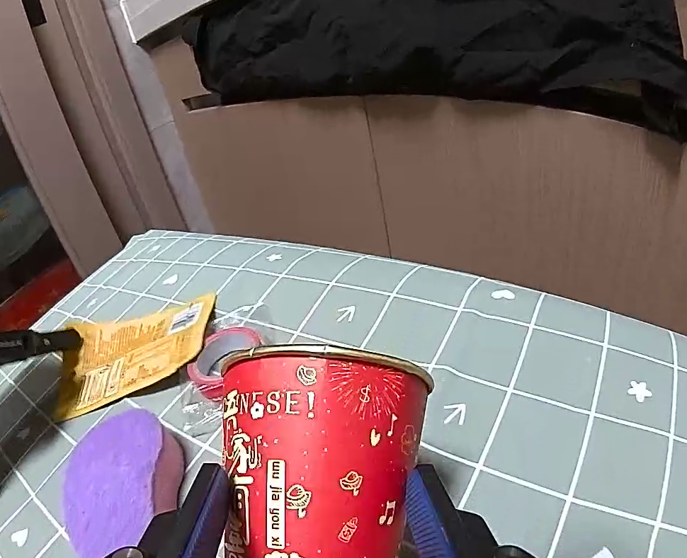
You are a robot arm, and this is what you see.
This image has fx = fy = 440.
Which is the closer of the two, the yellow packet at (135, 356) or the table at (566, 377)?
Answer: the table
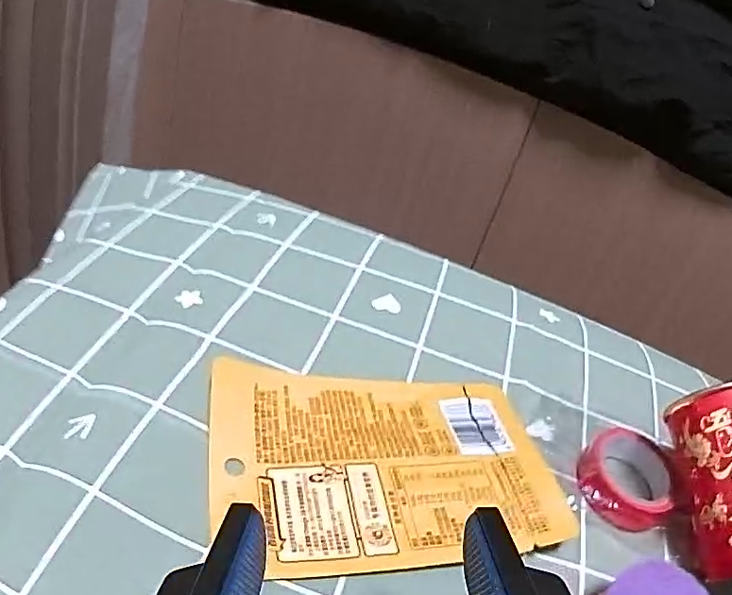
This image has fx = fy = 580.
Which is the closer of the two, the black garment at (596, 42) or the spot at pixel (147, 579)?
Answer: the spot at pixel (147, 579)
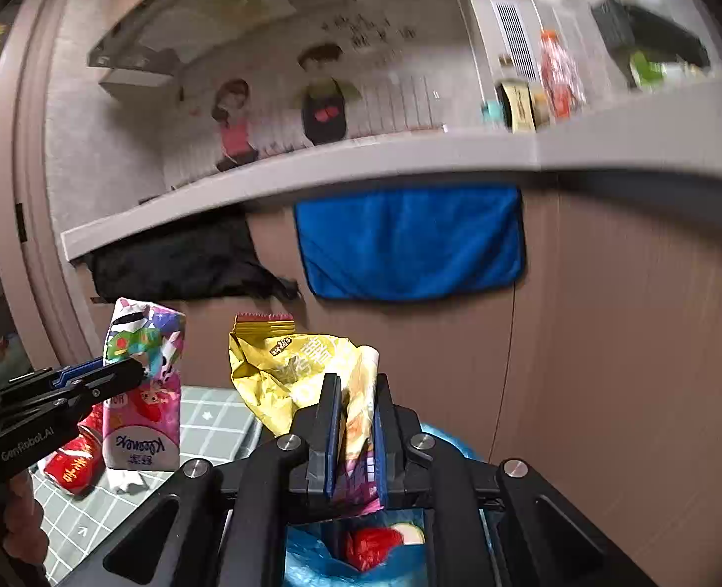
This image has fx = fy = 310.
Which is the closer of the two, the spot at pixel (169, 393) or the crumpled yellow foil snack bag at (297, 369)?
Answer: the crumpled yellow foil snack bag at (297, 369)
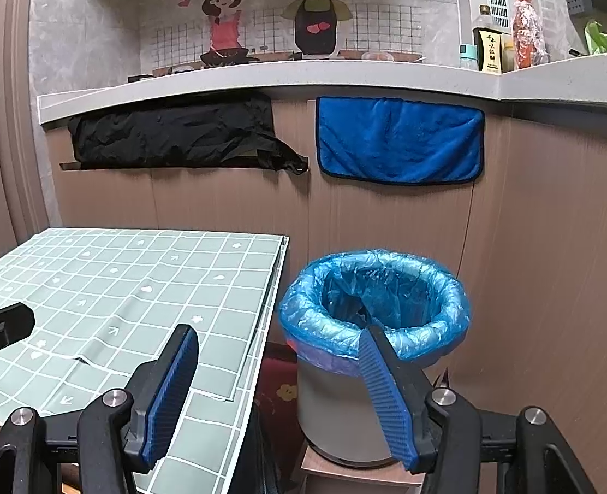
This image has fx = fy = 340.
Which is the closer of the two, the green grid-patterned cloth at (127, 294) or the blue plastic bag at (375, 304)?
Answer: the green grid-patterned cloth
